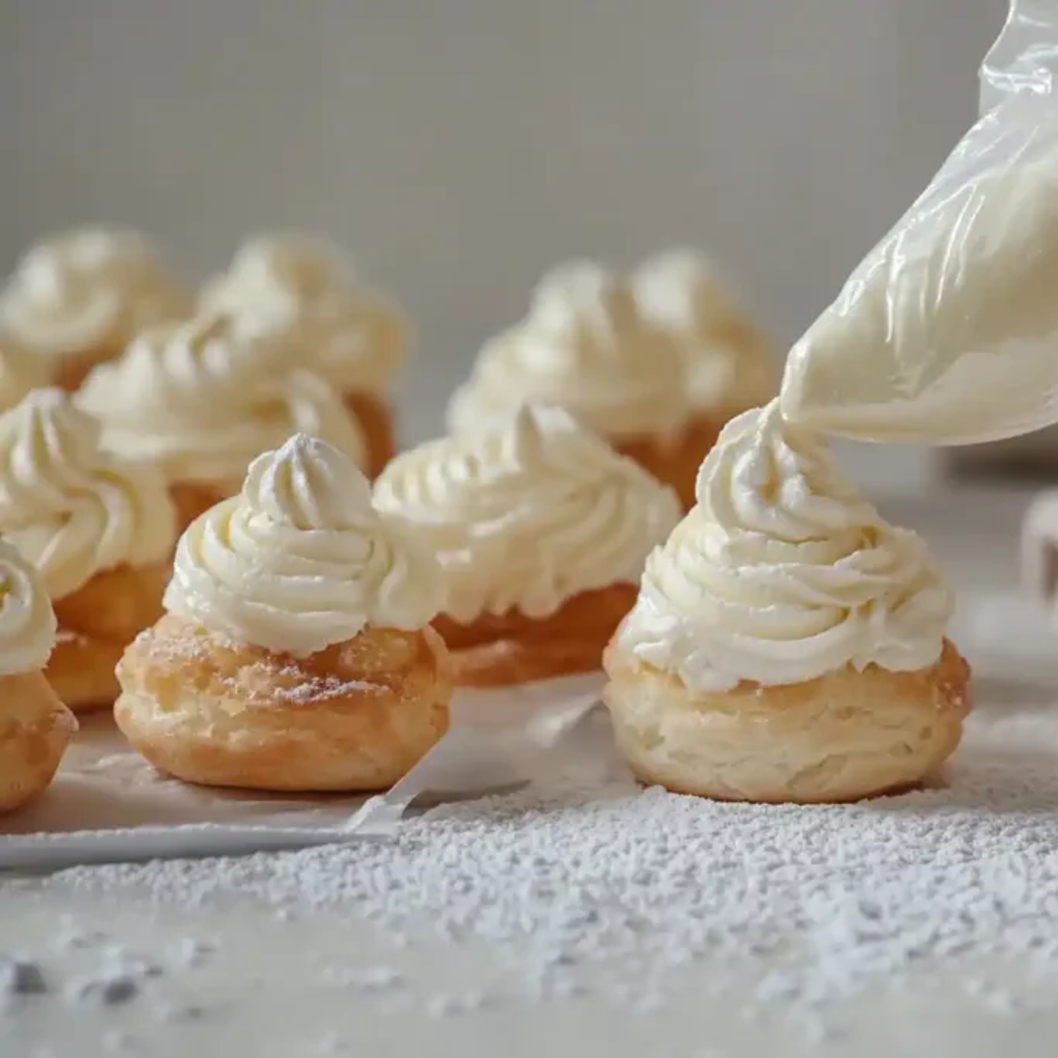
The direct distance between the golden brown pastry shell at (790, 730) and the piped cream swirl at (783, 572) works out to 2.8 centimeters.
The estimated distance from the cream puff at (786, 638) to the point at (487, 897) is 7.9 centimeters.
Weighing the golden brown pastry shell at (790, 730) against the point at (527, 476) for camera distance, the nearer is the golden brown pastry shell at (790, 730).
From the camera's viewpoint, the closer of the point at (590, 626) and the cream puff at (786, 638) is the cream puff at (786, 638).
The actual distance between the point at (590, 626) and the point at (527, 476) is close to 3.5 centimeters.
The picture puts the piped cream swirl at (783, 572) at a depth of 56.7 centimeters.
